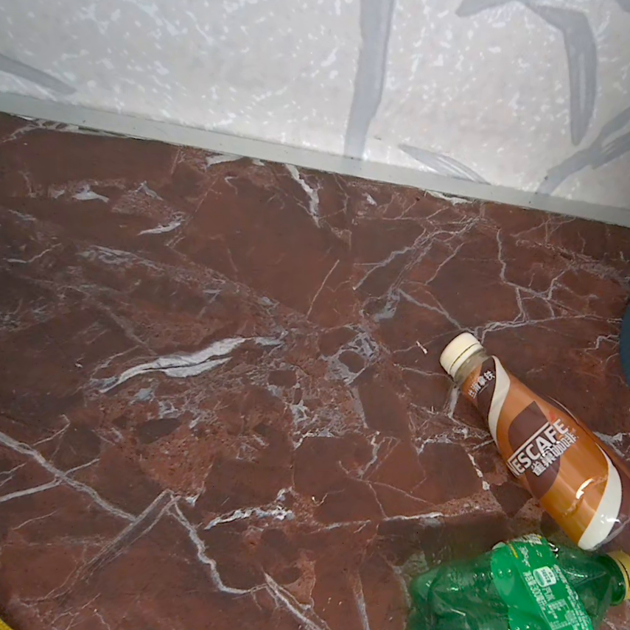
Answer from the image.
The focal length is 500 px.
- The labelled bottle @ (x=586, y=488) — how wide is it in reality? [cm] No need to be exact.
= 5
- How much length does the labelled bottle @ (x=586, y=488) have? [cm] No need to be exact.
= 17
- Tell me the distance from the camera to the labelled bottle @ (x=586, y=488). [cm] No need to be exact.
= 32
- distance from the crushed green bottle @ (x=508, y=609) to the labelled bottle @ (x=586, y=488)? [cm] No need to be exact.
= 9
